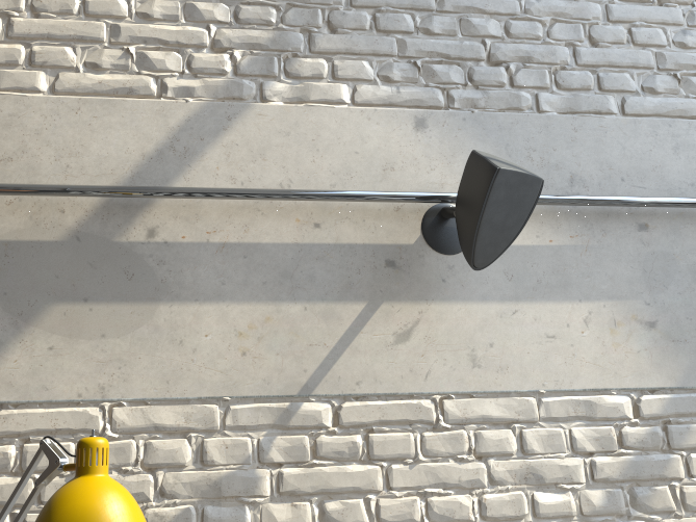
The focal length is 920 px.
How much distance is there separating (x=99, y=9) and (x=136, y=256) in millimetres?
696

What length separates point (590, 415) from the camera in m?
2.47

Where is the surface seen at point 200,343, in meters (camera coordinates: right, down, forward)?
(-0.36, 0.20, 2.27)

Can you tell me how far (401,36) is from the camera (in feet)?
8.59

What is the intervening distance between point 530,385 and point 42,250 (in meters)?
1.28

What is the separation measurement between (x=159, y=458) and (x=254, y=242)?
572 millimetres

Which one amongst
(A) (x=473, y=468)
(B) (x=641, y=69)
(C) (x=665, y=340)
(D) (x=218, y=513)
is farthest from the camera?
(B) (x=641, y=69)

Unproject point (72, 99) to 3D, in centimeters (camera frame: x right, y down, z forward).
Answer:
(-72, -42, 234)

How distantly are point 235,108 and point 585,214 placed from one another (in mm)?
1015

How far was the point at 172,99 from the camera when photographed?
242cm

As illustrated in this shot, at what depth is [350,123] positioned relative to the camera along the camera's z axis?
2.51 metres

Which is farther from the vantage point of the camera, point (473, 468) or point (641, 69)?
point (641, 69)

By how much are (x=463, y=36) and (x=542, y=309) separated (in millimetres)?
817

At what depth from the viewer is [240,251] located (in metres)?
2.35

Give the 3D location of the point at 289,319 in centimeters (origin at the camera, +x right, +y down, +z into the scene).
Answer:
(-15, 15, 234)

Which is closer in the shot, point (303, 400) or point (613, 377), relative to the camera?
point (303, 400)

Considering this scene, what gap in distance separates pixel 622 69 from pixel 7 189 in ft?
5.87

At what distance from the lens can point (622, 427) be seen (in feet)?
8.15

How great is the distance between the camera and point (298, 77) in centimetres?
251

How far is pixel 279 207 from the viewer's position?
241cm

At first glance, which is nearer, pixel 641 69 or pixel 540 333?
pixel 540 333

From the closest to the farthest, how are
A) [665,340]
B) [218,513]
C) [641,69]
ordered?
[218,513] → [665,340] → [641,69]

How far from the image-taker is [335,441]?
2295 millimetres
